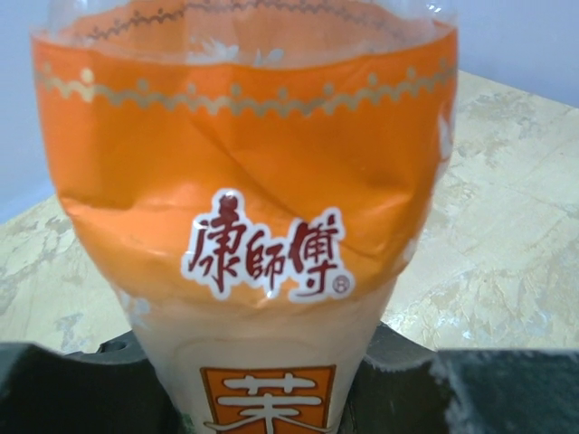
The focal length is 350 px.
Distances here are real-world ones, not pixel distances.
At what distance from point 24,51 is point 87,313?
0.37 metres

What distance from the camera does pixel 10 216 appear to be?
1.808 ft

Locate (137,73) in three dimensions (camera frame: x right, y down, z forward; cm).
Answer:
(-2.1, -1.9, 4.6)

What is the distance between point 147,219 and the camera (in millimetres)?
52

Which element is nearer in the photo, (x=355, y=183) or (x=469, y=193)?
(x=355, y=183)

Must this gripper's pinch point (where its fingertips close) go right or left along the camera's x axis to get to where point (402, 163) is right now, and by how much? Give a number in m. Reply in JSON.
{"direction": "right", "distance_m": 0.024}

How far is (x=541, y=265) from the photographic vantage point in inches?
15.43

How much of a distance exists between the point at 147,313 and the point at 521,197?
51.3cm

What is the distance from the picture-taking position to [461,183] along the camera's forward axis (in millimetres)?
481

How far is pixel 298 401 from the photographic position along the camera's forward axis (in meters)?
0.06

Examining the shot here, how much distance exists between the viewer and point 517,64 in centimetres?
59.3

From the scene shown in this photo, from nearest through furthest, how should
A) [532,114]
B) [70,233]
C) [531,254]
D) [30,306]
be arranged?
[531,254] → [30,306] → [70,233] → [532,114]

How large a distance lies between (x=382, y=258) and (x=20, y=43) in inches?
24.58

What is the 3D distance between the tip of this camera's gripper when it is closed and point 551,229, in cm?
41.8

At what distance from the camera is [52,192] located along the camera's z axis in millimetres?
576

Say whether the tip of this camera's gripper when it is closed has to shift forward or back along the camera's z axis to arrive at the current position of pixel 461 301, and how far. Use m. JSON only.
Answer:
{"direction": "forward", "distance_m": 0.228}

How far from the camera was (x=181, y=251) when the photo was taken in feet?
0.17

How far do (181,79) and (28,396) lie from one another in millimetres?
39

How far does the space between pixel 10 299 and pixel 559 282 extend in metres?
0.66

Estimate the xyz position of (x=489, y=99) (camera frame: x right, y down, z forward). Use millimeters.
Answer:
(331, -205, 593)

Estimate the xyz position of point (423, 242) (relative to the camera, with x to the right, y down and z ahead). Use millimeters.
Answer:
(157, 28, 429)

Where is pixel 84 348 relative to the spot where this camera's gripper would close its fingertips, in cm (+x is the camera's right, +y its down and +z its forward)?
(-22.9, 12.0, 24.4)

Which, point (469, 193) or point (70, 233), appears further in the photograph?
point (70, 233)

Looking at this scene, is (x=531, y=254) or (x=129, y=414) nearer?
(x=129, y=414)

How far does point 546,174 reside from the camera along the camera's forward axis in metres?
0.47

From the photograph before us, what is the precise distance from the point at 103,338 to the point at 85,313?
0.157 feet

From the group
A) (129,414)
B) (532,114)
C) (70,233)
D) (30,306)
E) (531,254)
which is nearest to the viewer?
(129,414)
